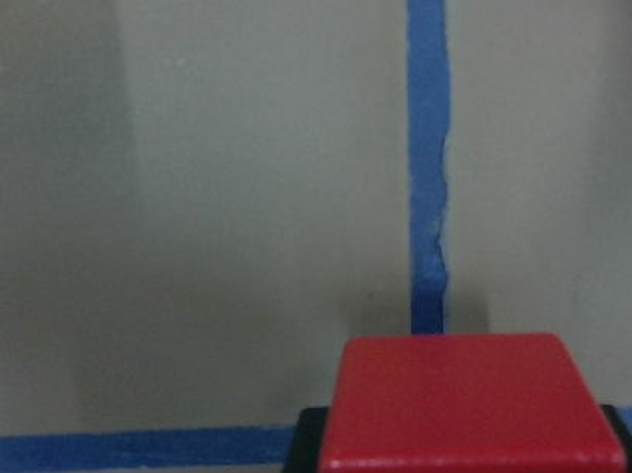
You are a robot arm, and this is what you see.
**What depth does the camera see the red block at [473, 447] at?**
~12.0 cm

